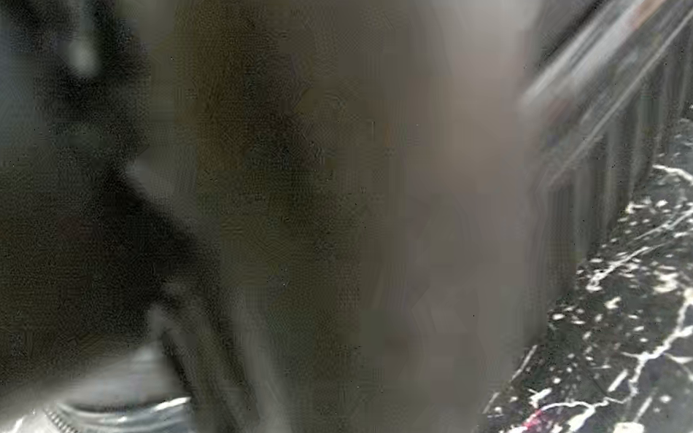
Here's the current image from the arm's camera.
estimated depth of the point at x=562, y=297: 19.8 centimeters
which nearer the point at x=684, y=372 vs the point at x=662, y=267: The point at x=684, y=372
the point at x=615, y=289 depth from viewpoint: 19.3 centimeters
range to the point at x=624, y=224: 21.4 centimeters
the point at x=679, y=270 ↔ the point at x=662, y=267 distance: 0.5 centimeters
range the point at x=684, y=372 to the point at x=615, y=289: 3.6 centimeters
